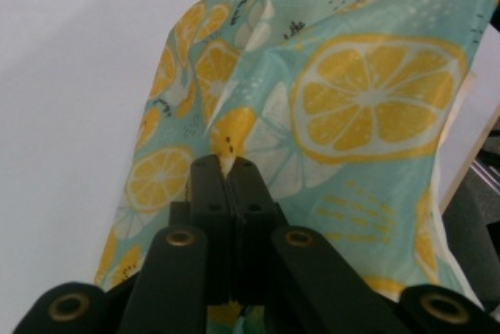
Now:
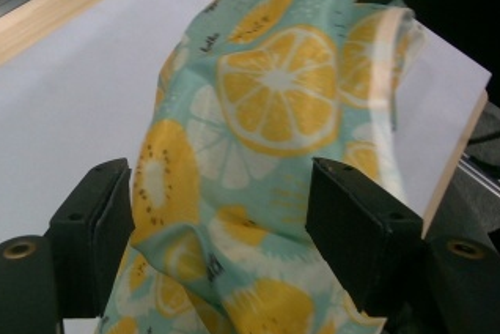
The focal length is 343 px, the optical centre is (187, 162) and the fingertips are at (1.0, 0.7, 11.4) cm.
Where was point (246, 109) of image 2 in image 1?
[324, 123]
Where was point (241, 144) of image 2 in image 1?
[303, 155]
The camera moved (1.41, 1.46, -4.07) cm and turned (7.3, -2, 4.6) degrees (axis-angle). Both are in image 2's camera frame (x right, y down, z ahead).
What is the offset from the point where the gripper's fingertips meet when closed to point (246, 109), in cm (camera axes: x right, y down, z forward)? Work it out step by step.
Match in image 1: (324, 123)
Lens distortion: small
Without the rotation = (324, 123) rotated by (-7.3, 2, -4.6) degrees = (335, 155)
Parallax in x = 335 − 246 = 89 px
Pixels from centre = 335 − 187 = 148 px
Depth = (focal length × move right − pixels from centre × move ahead) ÷ parallax = (343 × 1.41 − 148 × (-4.07)) ÷ 89 = (483.63 − (-602.36)) ÷ 89 = 1085.99 ÷ 89 = 12.2 cm
Right of the camera = (x − centre x) × depth ÷ focal length = (246 − 187) × 12.2 ÷ 343 = 2.1 cm
Down from the camera = (y − centre y) × depth ÷ focal length = (109 − 162) × 12.2 ÷ 343 = -1.9 cm
From the fingertips = (right, down, depth) − fingertips = (2.1, -1.9, 12.2) − (1.0, 0.7, 11.4) = (1.1, -2.6, 0.8) cm
If I closed now, would that point be between the fingertips? no
